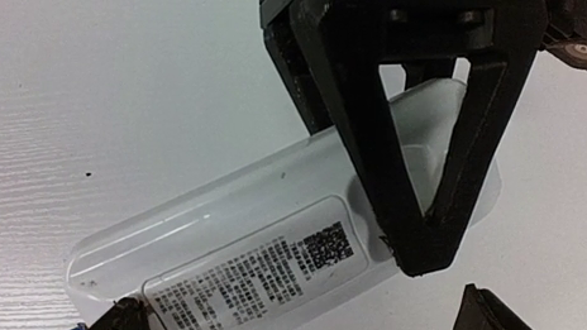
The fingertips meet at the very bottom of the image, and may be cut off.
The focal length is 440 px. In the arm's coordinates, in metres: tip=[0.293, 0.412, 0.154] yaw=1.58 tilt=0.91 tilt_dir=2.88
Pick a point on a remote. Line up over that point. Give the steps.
Remote: at (252, 272)
Going straight down, the gripper lands at: (287, 319)
Error right in the image ≈ -0.011 m
Error up in the image ≈ 0.012 m
Image right, in the arm's axes = (cos(yaw), sin(yaw)) = (cos(1.58), sin(1.58)) = (-0.009, 1.000)
Image up, in the arm's axes = (-sin(yaw), cos(yaw)) = (-1.000, -0.009)
Move = error right × image right + error up × image up = -0.011 × (-0.009, 1.000) + 0.012 × (-1.000, -0.009) = (-0.012, -0.011) m
Goal = tip + move = (0.293, 0.412) + (-0.012, -0.011) = (0.281, 0.401) m
Distance to move = √((-0.012)² + (-0.011)²) = 0.016 m
Lined up to begin with (within 0.02 m)? 0.016 < 0.02, so yes
